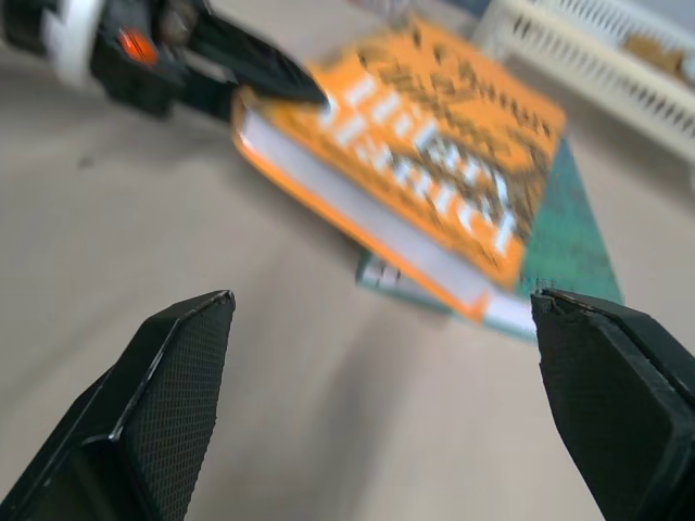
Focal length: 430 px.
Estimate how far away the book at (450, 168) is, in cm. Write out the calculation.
Real size ≈ 16.0 cm
Edges: (307, 67), (530, 225)
Apparent size = √((530 − 307)² + (225 − 67)²) = 273 px
Depth = focal length × real size ÷ apparent size = 430 × 16.0 ÷ 273 = 25.2 cm
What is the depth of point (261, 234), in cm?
24.6
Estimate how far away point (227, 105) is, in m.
0.243
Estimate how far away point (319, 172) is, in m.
0.221
